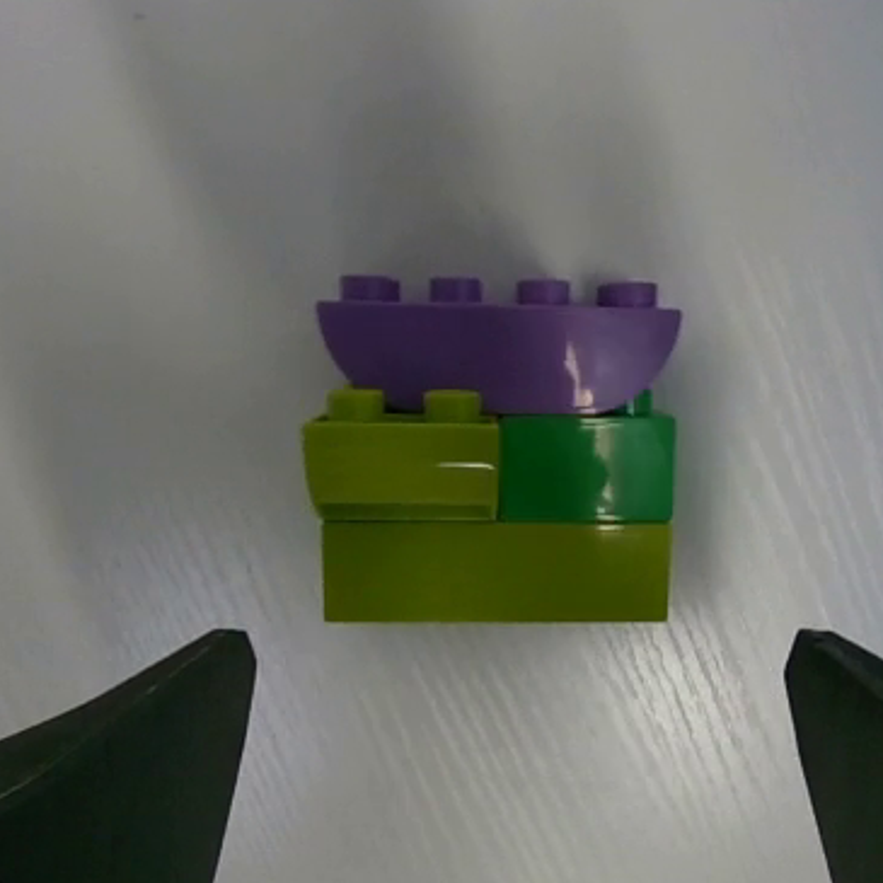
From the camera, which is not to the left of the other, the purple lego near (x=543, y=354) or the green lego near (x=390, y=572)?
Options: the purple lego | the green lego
the purple lego
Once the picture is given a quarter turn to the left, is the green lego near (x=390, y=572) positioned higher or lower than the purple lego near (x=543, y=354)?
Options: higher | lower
lower
